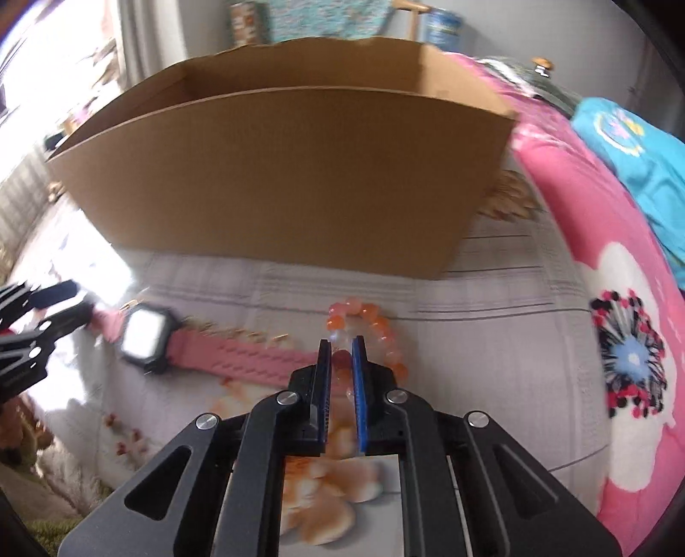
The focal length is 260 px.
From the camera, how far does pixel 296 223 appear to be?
0.133 meters

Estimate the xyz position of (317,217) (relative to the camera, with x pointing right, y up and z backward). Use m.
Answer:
(-0.011, 0.032, -0.127)

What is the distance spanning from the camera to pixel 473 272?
0.160 meters

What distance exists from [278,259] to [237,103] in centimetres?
10.6

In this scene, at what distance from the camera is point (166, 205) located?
5.02 inches

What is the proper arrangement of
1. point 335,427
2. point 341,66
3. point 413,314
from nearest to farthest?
point 335,427
point 413,314
point 341,66

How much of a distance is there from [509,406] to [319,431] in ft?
0.365

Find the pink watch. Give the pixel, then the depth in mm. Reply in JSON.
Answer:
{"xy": [148, 336], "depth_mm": 125}

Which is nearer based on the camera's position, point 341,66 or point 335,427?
point 335,427

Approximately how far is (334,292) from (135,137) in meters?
0.142

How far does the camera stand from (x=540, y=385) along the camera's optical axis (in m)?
0.111

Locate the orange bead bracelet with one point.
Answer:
(377, 330)

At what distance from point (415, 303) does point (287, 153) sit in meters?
0.110

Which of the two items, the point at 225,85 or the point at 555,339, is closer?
the point at 555,339

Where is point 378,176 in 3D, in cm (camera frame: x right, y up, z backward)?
(1.6, 4.3, -10.0)

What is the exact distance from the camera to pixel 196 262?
17.1 centimetres

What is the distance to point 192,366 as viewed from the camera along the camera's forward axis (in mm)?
128

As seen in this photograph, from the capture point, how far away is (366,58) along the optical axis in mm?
202

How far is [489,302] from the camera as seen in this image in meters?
0.146
